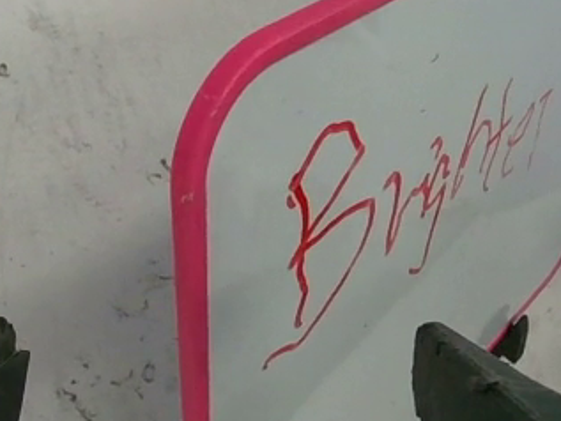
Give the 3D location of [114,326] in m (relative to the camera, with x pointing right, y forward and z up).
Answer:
(-0.078, 0.354, -0.055)

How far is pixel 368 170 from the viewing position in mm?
212

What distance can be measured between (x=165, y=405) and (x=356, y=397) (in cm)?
10.6

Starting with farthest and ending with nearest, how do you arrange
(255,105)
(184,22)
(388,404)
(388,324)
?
(184,22) → (388,404) → (388,324) → (255,105)

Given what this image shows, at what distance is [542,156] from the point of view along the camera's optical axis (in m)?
0.347

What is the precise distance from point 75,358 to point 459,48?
8.46 inches

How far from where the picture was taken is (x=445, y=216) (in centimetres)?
28.0

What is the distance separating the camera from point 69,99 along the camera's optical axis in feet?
1.245

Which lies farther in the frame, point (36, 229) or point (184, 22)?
point (184, 22)

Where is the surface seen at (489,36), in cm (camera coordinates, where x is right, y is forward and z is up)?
(6.2, 23.6, 5.2)

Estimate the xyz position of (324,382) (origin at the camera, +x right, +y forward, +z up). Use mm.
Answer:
(15, 261, -59)

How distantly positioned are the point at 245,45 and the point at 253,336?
8.4cm

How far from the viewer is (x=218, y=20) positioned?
45.5cm

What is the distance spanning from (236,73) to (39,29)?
266 mm

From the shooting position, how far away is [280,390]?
0.766ft

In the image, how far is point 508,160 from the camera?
0.310 meters

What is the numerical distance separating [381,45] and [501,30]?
73 mm

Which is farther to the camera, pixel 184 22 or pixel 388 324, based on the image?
pixel 184 22

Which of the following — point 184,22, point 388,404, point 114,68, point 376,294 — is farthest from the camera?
point 184,22

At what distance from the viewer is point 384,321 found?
0.280 meters

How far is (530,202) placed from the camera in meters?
0.371

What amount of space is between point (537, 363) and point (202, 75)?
0.996 feet
